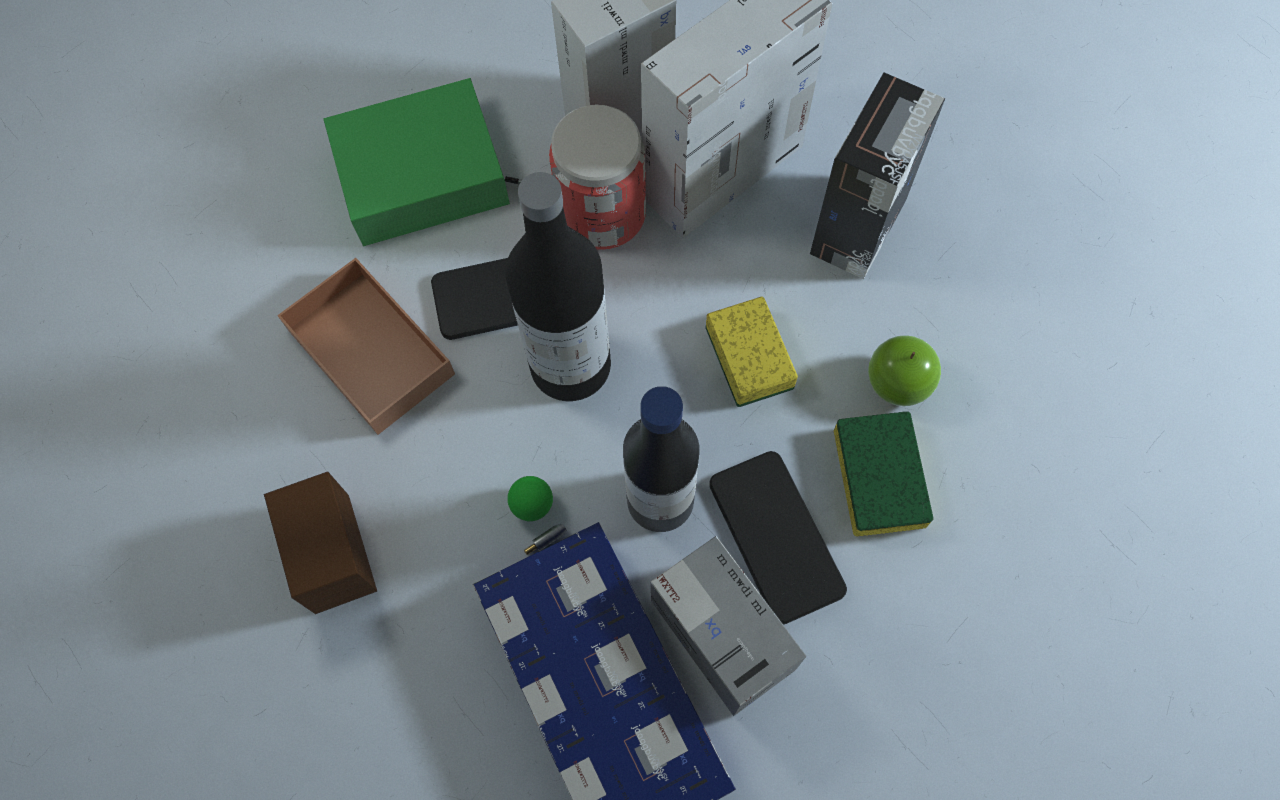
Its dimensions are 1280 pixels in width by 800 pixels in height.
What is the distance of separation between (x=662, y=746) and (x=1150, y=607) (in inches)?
17.24

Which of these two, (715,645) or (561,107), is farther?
(561,107)

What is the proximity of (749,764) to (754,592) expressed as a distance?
147mm

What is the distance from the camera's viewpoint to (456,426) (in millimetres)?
1040

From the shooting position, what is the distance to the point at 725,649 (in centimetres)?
88.7

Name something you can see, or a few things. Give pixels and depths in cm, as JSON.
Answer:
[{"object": "box", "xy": [416, 162], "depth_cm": 108.7}]

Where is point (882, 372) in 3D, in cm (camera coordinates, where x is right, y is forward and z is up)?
(21.4, 100.2, 2.4)

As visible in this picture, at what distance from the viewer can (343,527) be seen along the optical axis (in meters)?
0.93

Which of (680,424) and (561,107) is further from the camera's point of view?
(561,107)

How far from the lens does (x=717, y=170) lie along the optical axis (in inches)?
41.09

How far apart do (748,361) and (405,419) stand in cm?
31.9

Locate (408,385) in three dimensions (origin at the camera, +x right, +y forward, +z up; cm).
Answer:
(-21.5, 105.3, 1.3)

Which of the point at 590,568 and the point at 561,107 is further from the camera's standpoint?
the point at 561,107

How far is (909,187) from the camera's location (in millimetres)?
1076

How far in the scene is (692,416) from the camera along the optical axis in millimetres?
1041

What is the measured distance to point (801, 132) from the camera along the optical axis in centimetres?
111.5

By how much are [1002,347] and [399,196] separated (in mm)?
585

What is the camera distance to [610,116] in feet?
3.32
